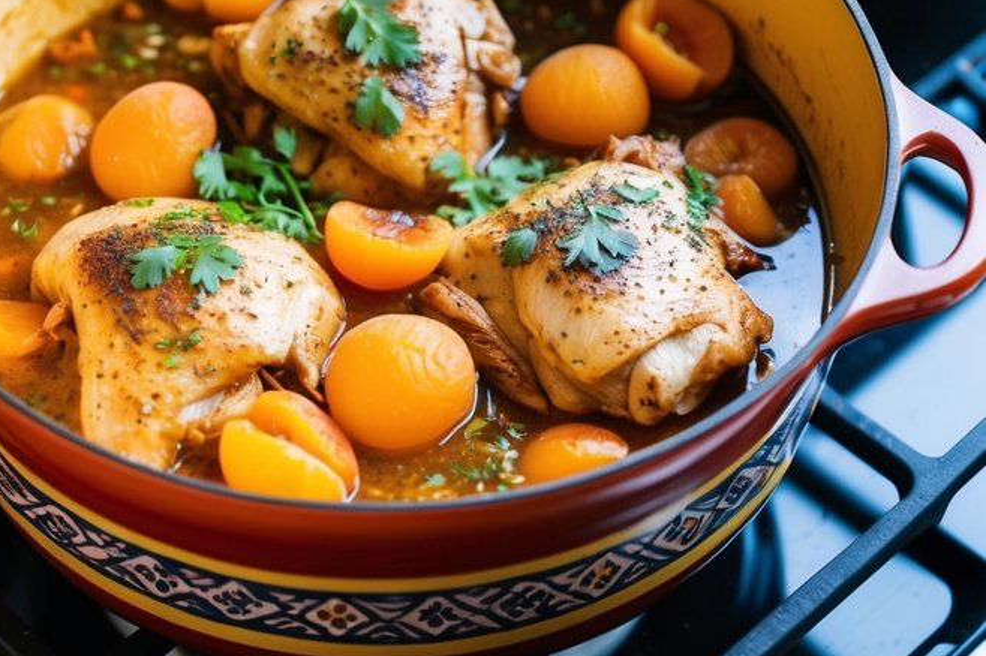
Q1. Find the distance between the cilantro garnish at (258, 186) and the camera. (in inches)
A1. about 36.6 inches

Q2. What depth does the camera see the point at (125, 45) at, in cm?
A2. about 98.4 centimeters

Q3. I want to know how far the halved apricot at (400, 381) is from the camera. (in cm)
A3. about 84.2 centimeters

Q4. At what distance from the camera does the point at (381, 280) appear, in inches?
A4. about 34.8 inches

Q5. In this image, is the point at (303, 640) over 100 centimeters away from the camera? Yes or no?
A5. no

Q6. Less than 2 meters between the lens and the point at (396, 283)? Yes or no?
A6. yes

